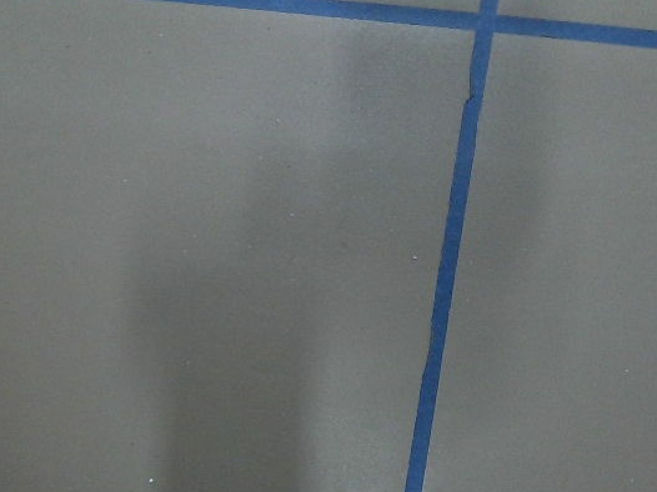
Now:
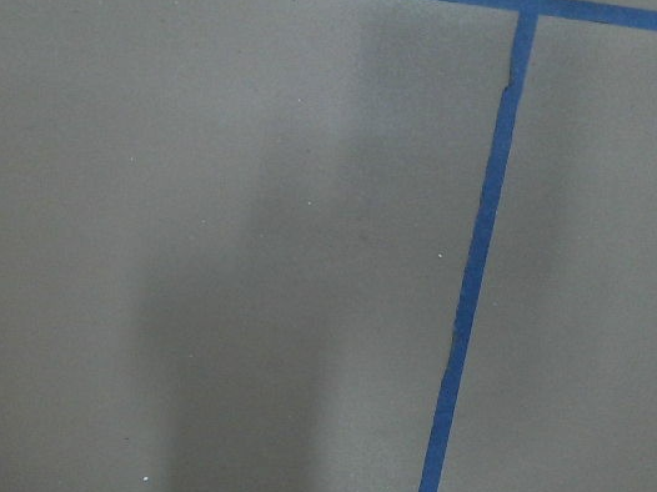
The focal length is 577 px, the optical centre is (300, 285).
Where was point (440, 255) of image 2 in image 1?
[415, 257]
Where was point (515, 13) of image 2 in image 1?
[472, 31]
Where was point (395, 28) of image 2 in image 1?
[363, 50]
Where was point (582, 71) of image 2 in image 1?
[536, 82]
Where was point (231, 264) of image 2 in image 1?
[222, 274]
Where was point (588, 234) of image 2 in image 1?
[550, 231]
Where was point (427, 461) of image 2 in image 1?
[413, 450]
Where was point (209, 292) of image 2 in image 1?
[202, 302]
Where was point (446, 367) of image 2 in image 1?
[426, 361]
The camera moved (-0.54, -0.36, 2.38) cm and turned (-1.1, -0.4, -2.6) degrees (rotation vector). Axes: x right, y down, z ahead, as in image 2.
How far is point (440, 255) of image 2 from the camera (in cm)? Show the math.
In image 1: (415, 257)
Lens distortion: small
Corrected for the turn = (415, 257) rotated by (1.1, 0.4, 2.6) degrees = (421, 251)
Shift in x = 421 - 440 = -19 px
Pixels from centre = 421 - 300 = 121 px
Depth = (focal length · move right - pixels from centre · move ahead) / shift = (577 · (-0.54) - 121 · 2.38) / (-19) = (-311.58 - 287.98) / (-19) = -599.56 / (-19) = 31.6 cm
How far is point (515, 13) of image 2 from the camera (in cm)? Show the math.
In image 1: (472, 31)
Lens distortion: small
Corrected for the turn = (472, 31) rotated by (1.1, 0.4, 2.6) degrees = (490, 25)
Shift in x = 490 - 515 = -25 px
Pixels from centre = 490 - 300 = 190 px
Depth = (focal length · move right - pixels from centre · move ahead) / shift = (577 · (-0.54) - 190 · 2.38) / (-25) = (-311.58 - 452.2) / (-25) = -763.78 / (-25) = 30.6 cm
